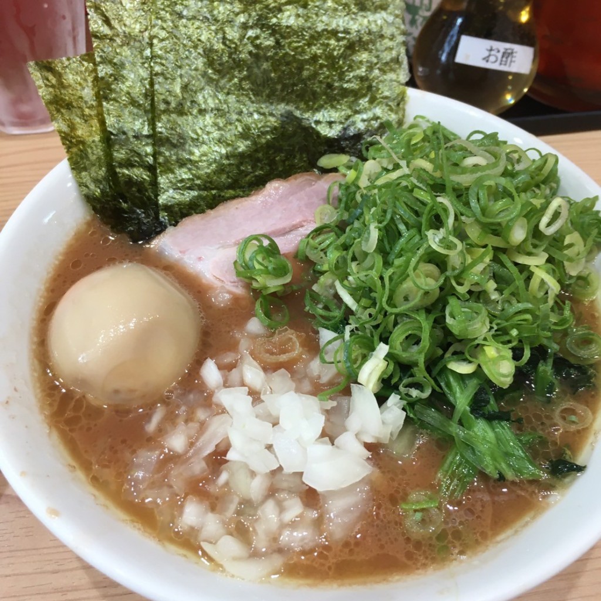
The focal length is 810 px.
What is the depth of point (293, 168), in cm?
30.2
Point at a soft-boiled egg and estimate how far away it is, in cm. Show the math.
Position in the image: (124, 334)
Endpoints: (50, 360), (198, 308)
Span in pixels = √((198 - 50)² + (360 - 308)²) = 157 px
True span ≈ 4.8 cm
Depth = focal length · true span / span in pixels = 810 · 4.8 / 157 = 24.8 cm
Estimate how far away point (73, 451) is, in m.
0.237
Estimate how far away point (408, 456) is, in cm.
24.0
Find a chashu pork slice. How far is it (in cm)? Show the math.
Position in the image: (243, 222)
Endpoints: (172, 259), (338, 178)
Span in pixels = √((338 - 172)² + (259 - 178)²) = 185 px
True span ≈ 6.6 cm
Depth = focal length · true span / span in pixels = 810 · 6.6 / 185 = 28.9 cm
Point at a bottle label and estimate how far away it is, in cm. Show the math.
Position in the image: (495, 54)
Endpoints: (456, 49), (533, 60)
Span in pixels = √((533 - 456)² + (60 - 49)²) = 78 px
True span ≈ 3.2 cm
Depth = focal length · true span / span in pixels = 810 · 3.2 / 78 = 33.2 cm
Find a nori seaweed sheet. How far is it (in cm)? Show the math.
Position in the image: (88, 142)
Endpoints: (54, 60), (137, 241)
Span in pixels = √((137 - 54)² + (241 - 60)²) = 199 px
True span ≈ 6.8 cm
Depth = focal length · true span / span in pixels = 810 · 6.8 / 199 = 27.7 cm
